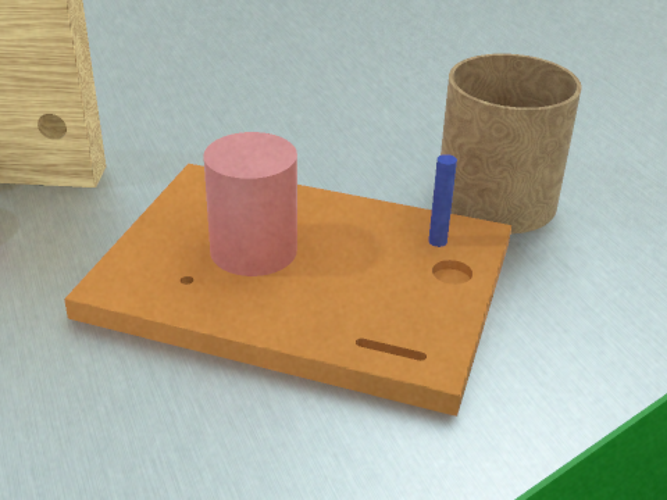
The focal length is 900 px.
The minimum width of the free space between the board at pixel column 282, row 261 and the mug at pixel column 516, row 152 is 0.8cm.
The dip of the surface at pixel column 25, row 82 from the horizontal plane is 90°.
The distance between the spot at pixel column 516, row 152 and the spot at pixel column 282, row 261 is 14.7cm.
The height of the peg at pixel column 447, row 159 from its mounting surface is 5.4cm.
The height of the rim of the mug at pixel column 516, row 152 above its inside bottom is 7.9cm.
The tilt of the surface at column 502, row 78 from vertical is 0°.
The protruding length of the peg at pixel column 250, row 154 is 6.1cm.
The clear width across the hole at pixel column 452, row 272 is 2.2cm.
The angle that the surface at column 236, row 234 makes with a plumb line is 0°.
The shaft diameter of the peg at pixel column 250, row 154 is 4.8cm.
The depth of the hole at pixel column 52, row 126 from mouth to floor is 1.4cm.
